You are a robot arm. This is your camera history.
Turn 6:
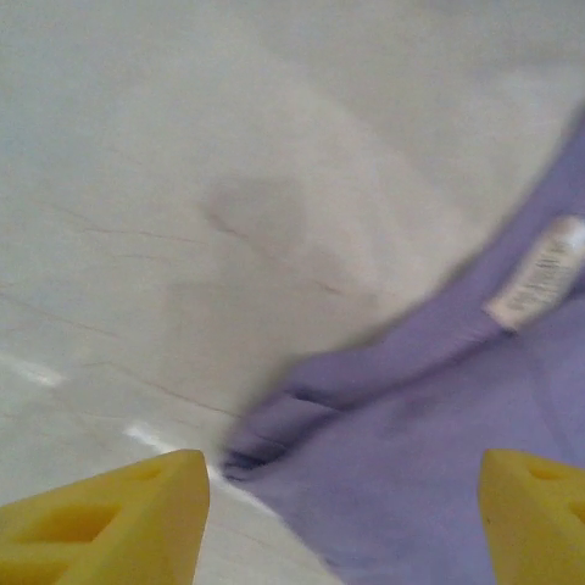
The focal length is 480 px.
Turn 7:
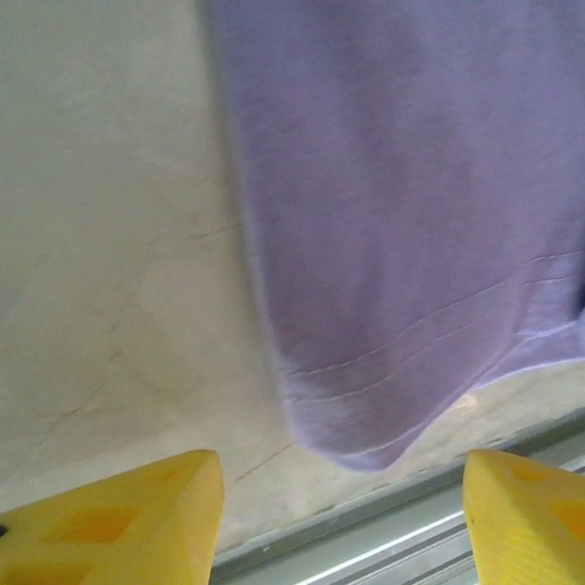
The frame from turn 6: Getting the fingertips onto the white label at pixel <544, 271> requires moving 6.8 centimetres to the right, 0.9 centimetres up and 7.8 centimetres forward.
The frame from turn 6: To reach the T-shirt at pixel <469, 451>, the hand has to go right.
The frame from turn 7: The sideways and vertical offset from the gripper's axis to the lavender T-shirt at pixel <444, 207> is 2.1 centimetres to the right and 4.5 centimetres up.
